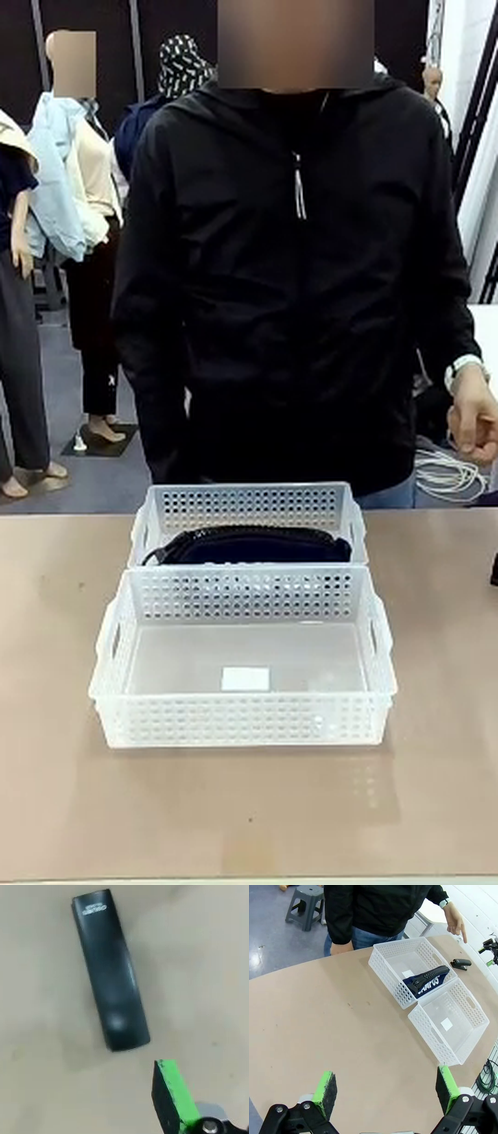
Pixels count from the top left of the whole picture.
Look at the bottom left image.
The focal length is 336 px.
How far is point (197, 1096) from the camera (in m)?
0.268
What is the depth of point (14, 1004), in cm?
26.6
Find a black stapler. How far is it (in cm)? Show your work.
Position in the image: (110, 970)
Opposite edges: (91, 893), (130, 1048)
Apparent size = √((130 - 91)² + (1048 - 893)²) = 160 px
Physical size ≈ 10.8 cm
Depth = focal length × physical size / apparent size = 336 × 10.8 / 160 = 22.7 cm
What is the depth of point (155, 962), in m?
0.262
